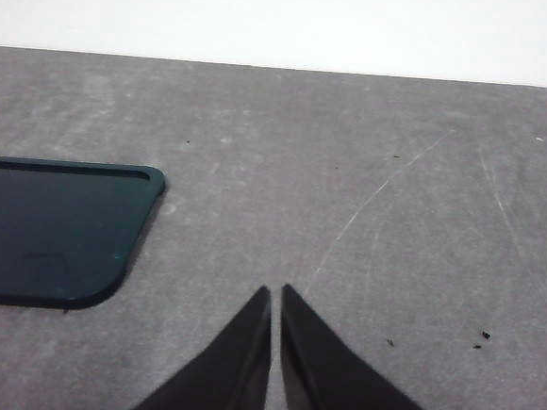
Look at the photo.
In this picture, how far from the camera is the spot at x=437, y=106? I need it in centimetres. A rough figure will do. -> 58 centimetres
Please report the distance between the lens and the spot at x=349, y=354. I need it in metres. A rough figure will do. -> 0.08 metres
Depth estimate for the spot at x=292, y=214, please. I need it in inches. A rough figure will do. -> 14 inches
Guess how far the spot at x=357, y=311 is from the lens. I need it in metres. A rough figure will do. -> 0.27 metres
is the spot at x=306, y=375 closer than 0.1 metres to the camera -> Yes
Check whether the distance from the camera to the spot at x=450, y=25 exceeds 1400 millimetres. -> No
